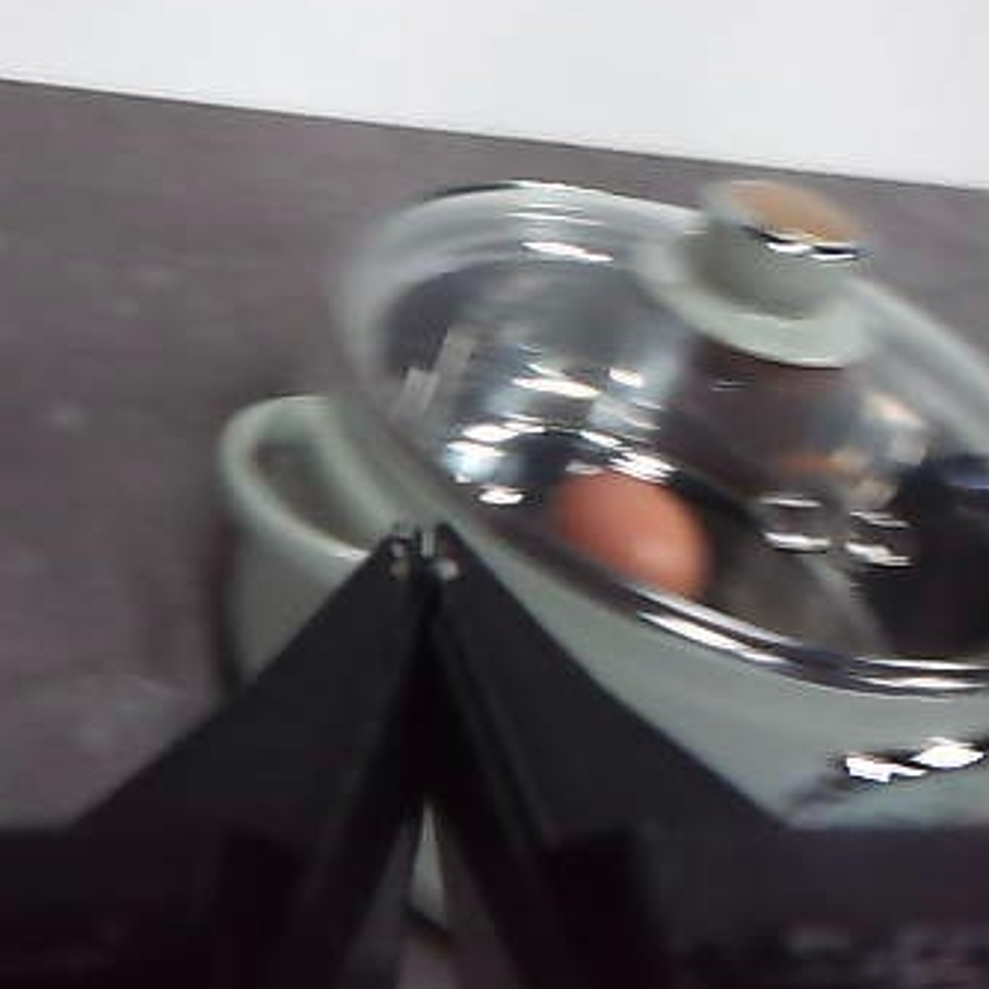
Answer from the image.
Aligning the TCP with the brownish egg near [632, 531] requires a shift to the right.
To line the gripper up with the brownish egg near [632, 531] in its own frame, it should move 0.066 m right and 0.143 m down.
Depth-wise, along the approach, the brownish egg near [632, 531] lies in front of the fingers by 0.252 m.
